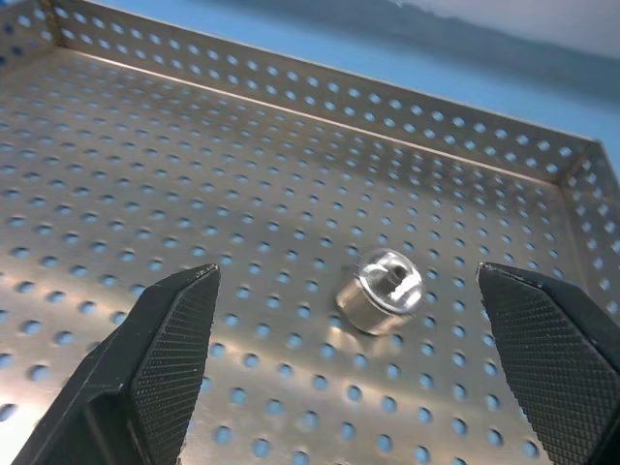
Which one is less deep in the scene, pixel (509,43) or the large square steel tray @ (174,174)?
Answer: the large square steel tray @ (174,174)
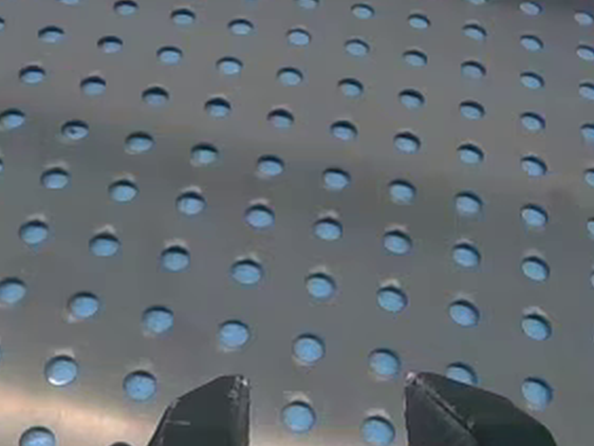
Which one is less deep in the scene, the steel tray @ (201,117) or pixel (449,30)?
Answer: the steel tray @ (201,117)
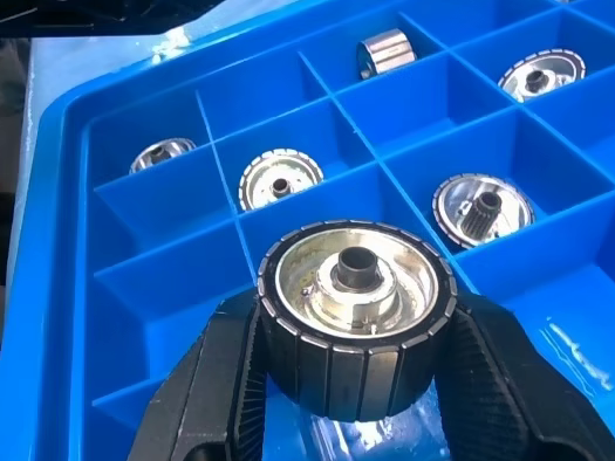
Which one is less deep in the scene, pixel (225,316) or pixel (188,208)?
Answer: pixel (225,316)
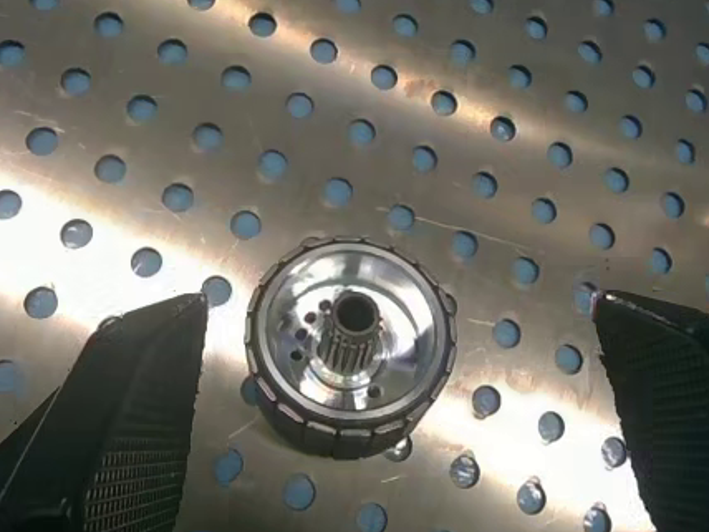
Which one is less deep in the scene, pixel (560,440) or pixel (696,428)?
Answer: pixel (696,428)
